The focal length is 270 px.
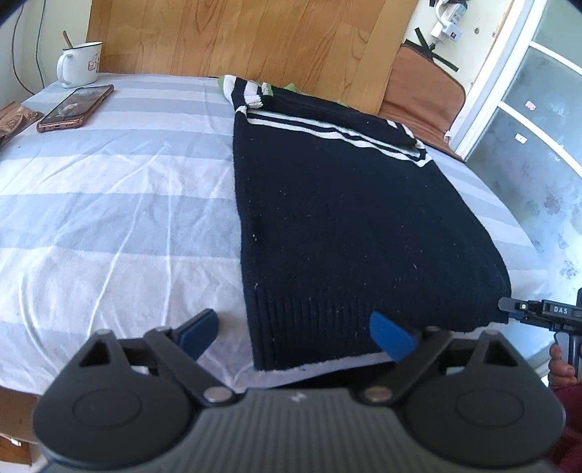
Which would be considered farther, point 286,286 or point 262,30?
point 262,30

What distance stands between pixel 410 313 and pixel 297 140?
226mm

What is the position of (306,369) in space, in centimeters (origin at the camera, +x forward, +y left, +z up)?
(13.9, -0.5, -6.5)

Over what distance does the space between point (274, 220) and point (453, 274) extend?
0.173m

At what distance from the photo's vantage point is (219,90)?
0.394 m

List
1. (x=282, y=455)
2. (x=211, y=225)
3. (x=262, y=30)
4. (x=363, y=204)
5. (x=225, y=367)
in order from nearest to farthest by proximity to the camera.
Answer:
(x=282, y=455)
(x=225, y=367)
(x=211, y=225)
(x=363, y=204)
(x=262, y=30)

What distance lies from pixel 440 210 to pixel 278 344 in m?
0.275

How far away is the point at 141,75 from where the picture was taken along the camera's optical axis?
0.402 meters

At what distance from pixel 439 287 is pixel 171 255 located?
20.7cm

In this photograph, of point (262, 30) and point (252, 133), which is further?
point (262, 30)

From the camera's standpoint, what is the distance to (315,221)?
21.1 cm

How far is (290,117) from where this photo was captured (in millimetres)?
353

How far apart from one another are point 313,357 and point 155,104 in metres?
0.354

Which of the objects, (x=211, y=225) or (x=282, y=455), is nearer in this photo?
(x=282, y=455)

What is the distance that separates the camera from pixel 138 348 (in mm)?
77

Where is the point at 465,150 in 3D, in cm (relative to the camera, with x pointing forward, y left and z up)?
(70.2, -53.1, 31.4)

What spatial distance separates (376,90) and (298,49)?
22.9 centimetres

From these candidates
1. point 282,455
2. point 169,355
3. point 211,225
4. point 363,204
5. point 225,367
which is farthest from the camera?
point 363,204

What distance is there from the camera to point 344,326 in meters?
0.157

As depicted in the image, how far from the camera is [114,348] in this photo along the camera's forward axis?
6.9 centimetres

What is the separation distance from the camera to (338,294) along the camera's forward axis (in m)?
0.169

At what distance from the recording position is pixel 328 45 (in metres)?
0.492

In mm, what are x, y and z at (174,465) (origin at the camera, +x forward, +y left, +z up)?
(34, 23, -40)
